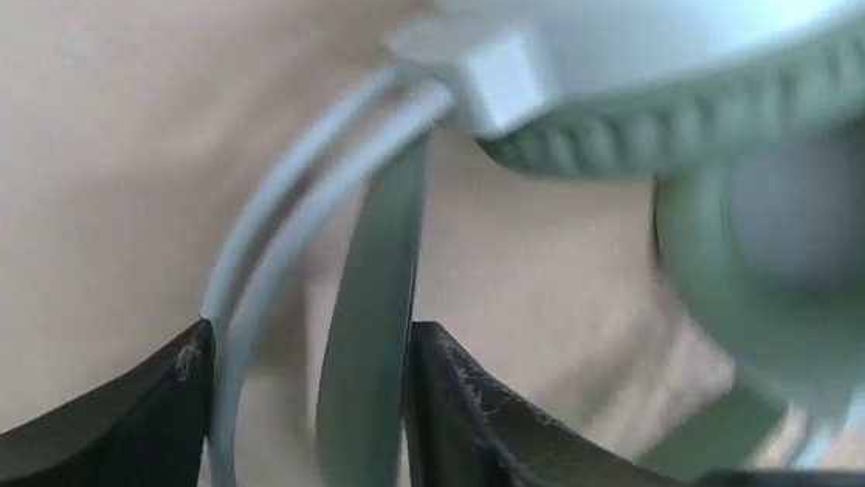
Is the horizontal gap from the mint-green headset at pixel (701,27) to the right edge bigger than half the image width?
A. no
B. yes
A
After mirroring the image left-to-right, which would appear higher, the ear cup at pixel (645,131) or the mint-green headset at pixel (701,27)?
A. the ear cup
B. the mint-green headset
B
